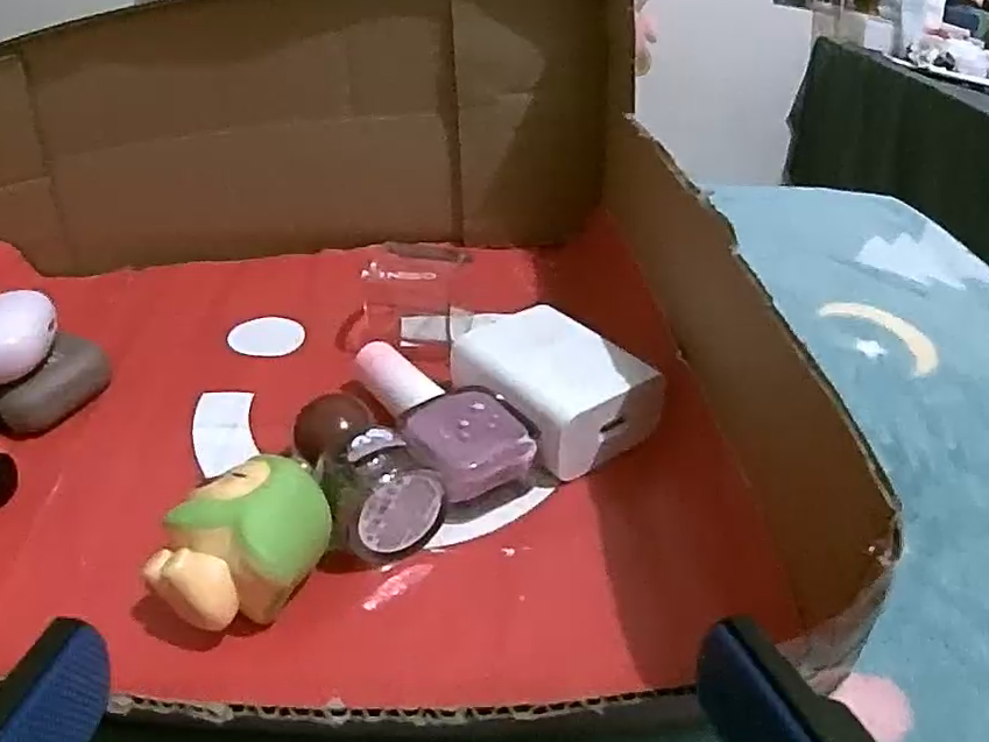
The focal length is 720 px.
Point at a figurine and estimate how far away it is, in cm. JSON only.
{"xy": [253, 532], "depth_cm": 15.9}
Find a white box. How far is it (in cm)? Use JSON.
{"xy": [588, 401], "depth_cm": 20.0}
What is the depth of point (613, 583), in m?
0.18
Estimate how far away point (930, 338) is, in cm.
27.0
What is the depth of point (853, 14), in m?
0.98
